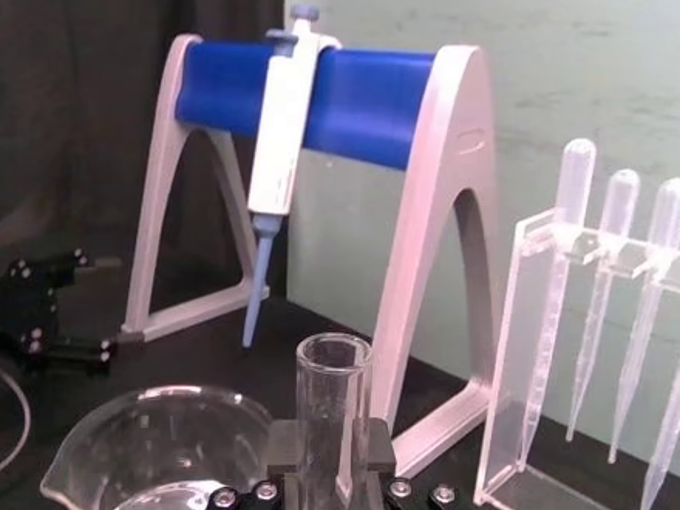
Q: I'd like the distance from the camera to pixel (x=478, y=328).
A: 45.5 cm
Q: Tell me how far into the scene pixel (x=340, y=475) sits, measured from the camera.
A: 14.4 cm
Q: Estimate the distance between the camera and pixel (x=438, y=380).
A: 53.0 cm
Q: If I'm looking through this camera, how far away is pixel (x=529, y=384)?
A: 36.8 cm
